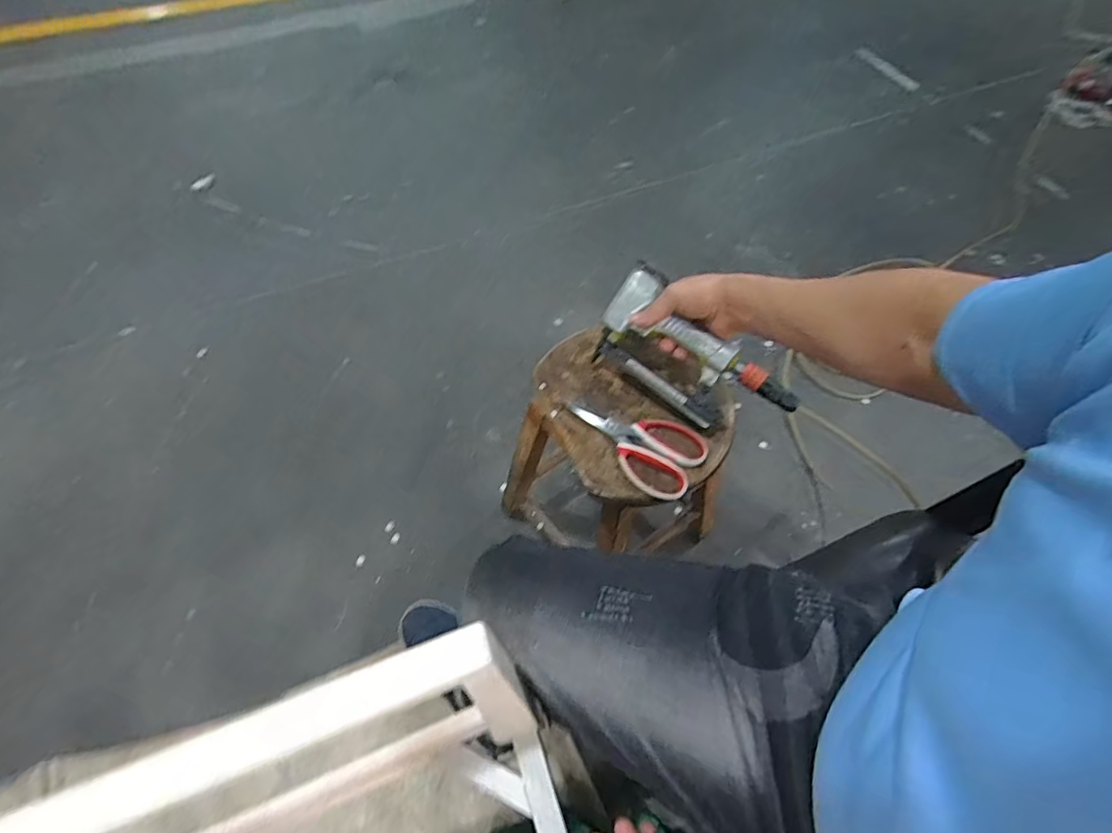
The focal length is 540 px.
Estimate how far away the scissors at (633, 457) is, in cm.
66.7
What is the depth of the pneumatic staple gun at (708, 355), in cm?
67.6
